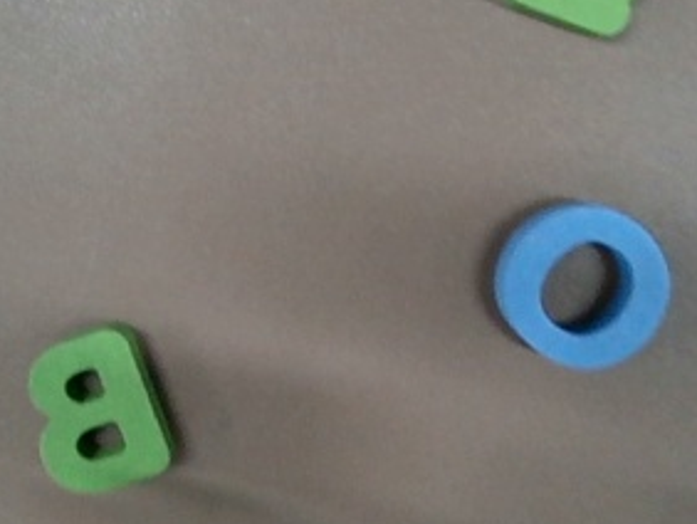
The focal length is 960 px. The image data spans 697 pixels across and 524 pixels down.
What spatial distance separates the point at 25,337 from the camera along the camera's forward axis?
195 mm

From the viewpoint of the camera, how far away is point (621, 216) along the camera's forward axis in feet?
0.61

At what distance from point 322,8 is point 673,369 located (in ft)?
0.34

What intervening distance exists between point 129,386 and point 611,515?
104 millimetres

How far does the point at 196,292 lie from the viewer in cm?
19.5

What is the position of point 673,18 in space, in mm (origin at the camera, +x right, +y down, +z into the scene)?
(64, -48, 188)

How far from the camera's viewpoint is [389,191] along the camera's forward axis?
0.19m

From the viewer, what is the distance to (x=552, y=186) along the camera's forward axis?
0.19 m

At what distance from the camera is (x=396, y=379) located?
19.9 cm

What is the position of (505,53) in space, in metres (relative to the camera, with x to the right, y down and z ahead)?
(0.031, -0.041, 0.188)

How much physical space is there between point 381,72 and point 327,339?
5.5cm

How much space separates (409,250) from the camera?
19.4 cm

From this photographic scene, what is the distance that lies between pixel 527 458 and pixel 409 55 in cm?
8.7

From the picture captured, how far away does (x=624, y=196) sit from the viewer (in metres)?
0.19

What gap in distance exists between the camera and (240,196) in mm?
192

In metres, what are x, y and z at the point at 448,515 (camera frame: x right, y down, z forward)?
(0.021, 0.053, 0.204)

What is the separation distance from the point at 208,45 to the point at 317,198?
0.04 m

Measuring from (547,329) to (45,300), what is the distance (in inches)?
3.97
